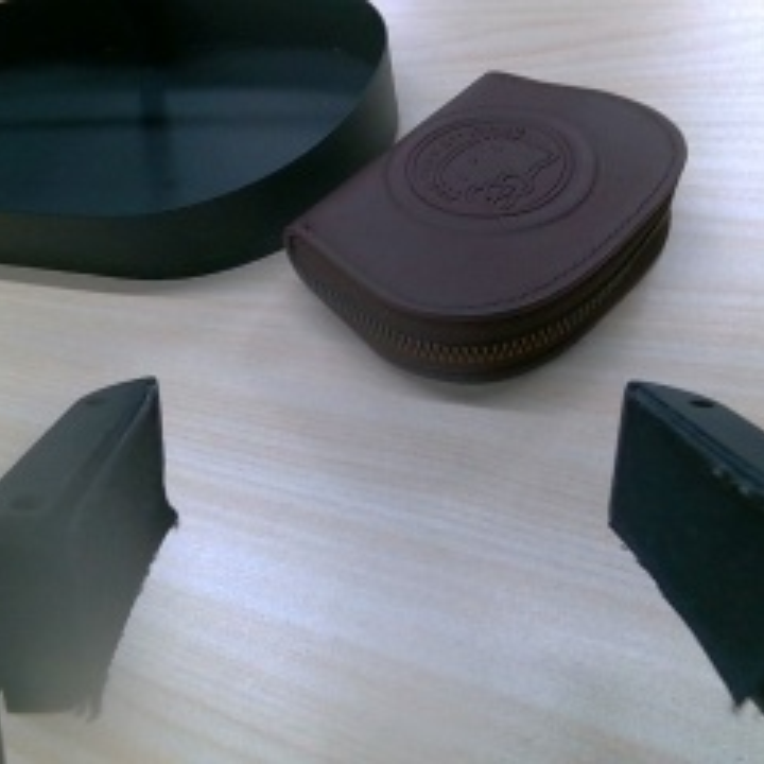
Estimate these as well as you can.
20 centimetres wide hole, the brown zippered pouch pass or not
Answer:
yes
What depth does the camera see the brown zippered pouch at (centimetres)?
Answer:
18.2 centimetres
